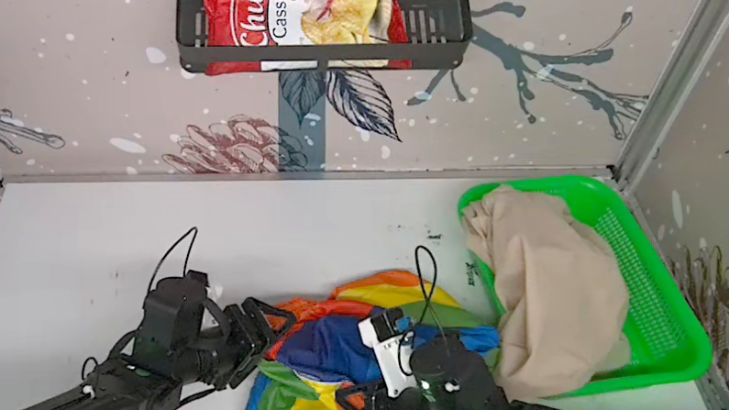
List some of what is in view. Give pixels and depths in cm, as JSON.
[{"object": "red cassava chips bag", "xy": [295, 13], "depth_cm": 91.1}, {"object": "green plastic tray", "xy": [664, 341], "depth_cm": 96.4}, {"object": "black wire basket", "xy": [435, 7], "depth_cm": 98.0}]
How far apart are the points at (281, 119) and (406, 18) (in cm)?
32.6
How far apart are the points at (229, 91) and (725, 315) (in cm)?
86.7
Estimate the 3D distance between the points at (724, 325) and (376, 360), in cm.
64.1
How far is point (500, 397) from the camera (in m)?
0.65
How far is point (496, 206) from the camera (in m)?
0.97
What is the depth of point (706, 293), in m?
1.06
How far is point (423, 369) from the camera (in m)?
0.64
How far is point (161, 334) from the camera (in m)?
0.70
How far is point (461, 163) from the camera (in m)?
1.29
